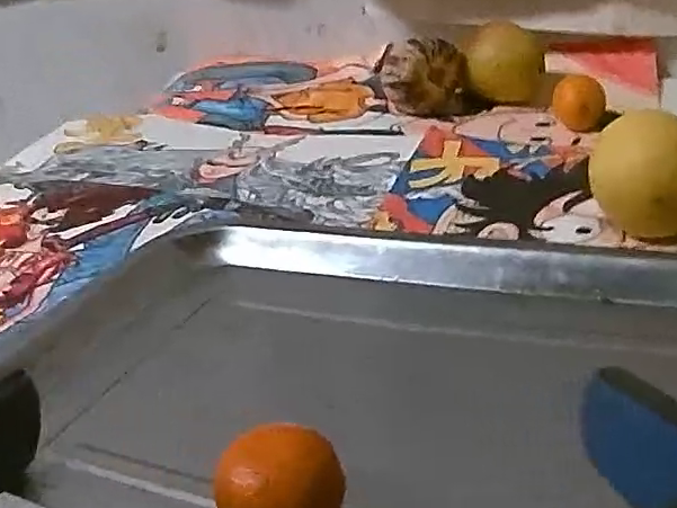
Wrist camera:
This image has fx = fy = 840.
(1) Suppose a fan blew on the metal tray at [442, 363] from the side that faces the centre of the picture. Which way would it get pushed, right or left?
Solution: Right
(2) If you stood beside the camera facing the same way as the lens, which side is the yellow-green fruit at [504, 53] on, left or right?
Solution: Right
